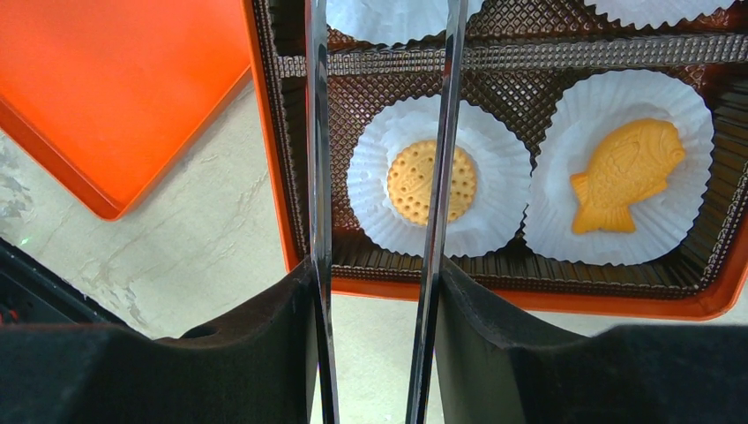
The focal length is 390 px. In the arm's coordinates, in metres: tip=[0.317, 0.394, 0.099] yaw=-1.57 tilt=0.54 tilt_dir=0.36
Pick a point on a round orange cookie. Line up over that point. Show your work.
Round orange cookie: at (411, 168)
Going straight down, the gripper lands at: (403, 199)
Offset right in the image ≈ 0.003 m
Offset up in the image ≈ 0.017 m
Image right, in the arm's axes = (cos(yaw), sin(yaw)) = (cos(-1.57), sin(-1.57)) = (0.001, -1.000)
Image up, in the arm's axes = (-sin(yaw), cos(yaw)) = (1.000, 0.001)
Move = offset right × image right + offset up × image up = 0.003 × (0.001, -1.000) + 0.017 × (1.000, 0.001) = (0.017, -0.003) m
Goal = tip + move = (0.317, 0.394) + (0.017, -0.003) = (0.334, 0.391) m
Length of the move = √(0.017² + (-0.003)²) = 0.017 m
Lined up before the move (within 0.02 m)? 0.017 < 0.02, so yes
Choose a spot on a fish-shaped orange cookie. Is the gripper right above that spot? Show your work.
Fish-shaped orange cookie: at (637, 155)
Going straight down, the gripper lands at: (403, 199)
Offset right in the image ≈ 0.108 m
Offset up in the image ≈ 0.031 m
Image right, in the arm's axes = (cos(yaw), sin(yaw)) = (cos(-1.57), sin(-1.57)) = (0.001, -1.000)
Image up, in the arm's axes = (-sin(yaw), cos(yaw)) = (1.000, 0.001)
Move = offset right × image right + offset up × image up = 0.108 × (0.001, -1.000) + 0.031 × (1.000, 0.001) = (0.031, -0.108) m
Goal = tip + move = (0.317, 0.394) + (0.031, -0.108) = (0.348, 0.286) m
Length of the move = √(0.031² + (-0.108)²) = 0.112 m
Lined up (within 0.02 m)? 0.112 ≥ 0.02, so no
